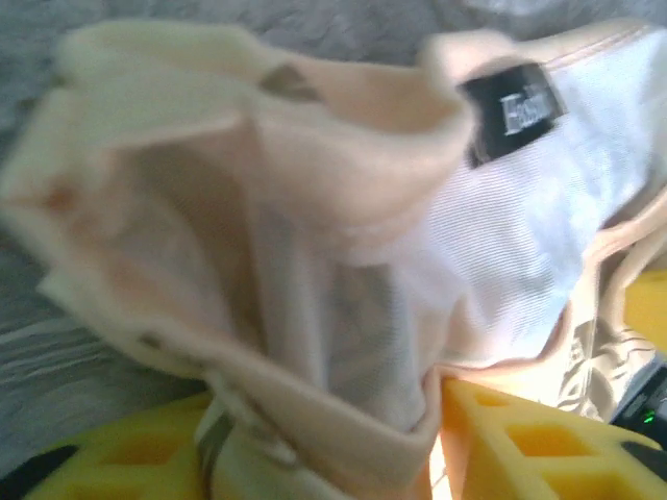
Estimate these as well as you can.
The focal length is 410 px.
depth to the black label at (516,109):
9.6 cm
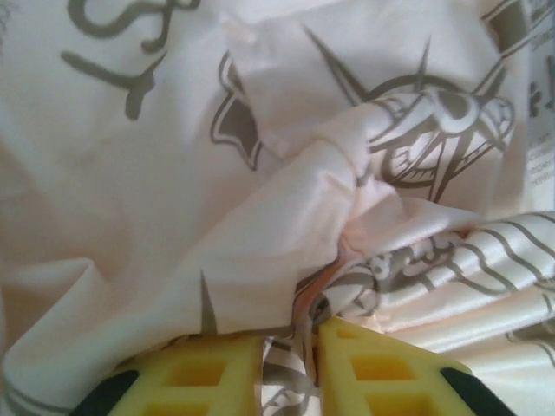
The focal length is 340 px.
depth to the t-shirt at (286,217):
7.7 cm
